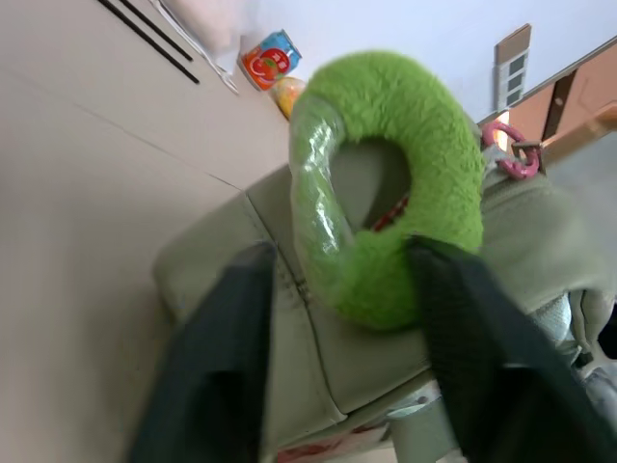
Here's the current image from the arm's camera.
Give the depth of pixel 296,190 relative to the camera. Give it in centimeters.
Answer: Roughly 10.4 cm from the viewpoint.
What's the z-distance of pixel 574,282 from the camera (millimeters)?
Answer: Around 105 mm.
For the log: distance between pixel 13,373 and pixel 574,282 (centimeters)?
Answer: roughly 16.6 cm
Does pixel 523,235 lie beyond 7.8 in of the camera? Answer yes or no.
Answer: no
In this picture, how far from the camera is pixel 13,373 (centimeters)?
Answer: I'd say 11.2 cm.
